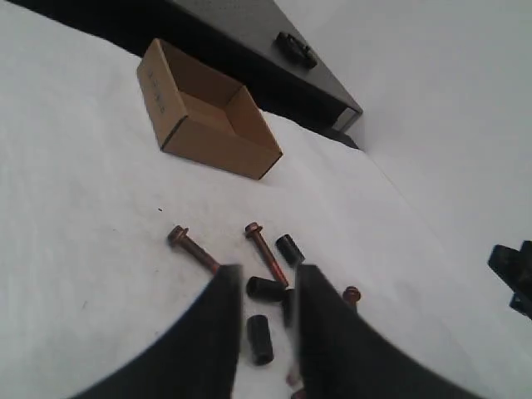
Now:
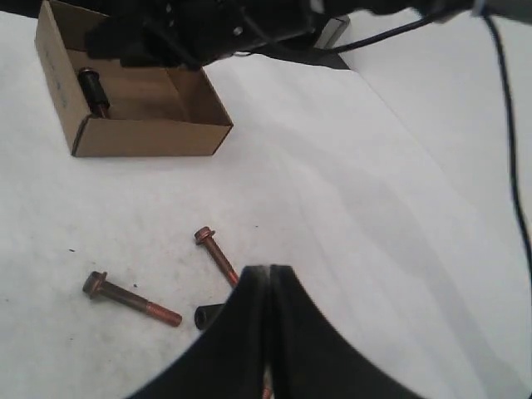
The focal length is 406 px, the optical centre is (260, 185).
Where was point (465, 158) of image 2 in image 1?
[463, 235]
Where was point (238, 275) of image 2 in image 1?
[280, 266]
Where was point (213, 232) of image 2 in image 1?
[260, 227]
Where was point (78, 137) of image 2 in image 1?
[172, 133]
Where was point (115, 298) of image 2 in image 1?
[190, 251]
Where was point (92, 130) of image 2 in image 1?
[183, 129]
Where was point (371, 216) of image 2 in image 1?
[383, 262]
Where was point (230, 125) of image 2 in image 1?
[280, 153]
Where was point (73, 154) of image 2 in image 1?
[162, 148]
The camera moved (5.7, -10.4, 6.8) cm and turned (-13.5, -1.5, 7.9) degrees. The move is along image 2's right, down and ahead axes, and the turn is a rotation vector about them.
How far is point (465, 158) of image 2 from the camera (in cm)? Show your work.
In image 1: (463, 235)
Lens distortion: small
Corrected for the turn = (463, 235) rotated by (13.5, 1.5, -7.9) degrees = (476, 109)
Shift in y = 109 - 158 = -49 px
Pixels from centre = 109 - 185 = -76 px
Depth = (focal length * move down - pixels from centre * move ahead) / shift = (406 * (-10.4) - (-76) * 6.8) / (-49) = (-4222.4 - (-516.8)) / (-49) = -3705.6 / (-49) = 75.6 cm
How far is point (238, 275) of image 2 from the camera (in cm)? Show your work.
In image 1: (280, 266)
Lens distortion: small
Corrected for the turn = (280, 266) rotated by (13.5, 1.5, -7.9) degrees = (294, 165)
Shift in y = 165 - 275 = -110 px
Pixels from centre = 165 - 185 = -20 px
Depth = (focal length * move down - pixels from centre * move ahead) / shift = (406 * (-10.4) - (-20) * 6.8) / (-110) = (-4222.4 - (-136)) / (-110) = -4086.4 / (-110) = 37.1 cm
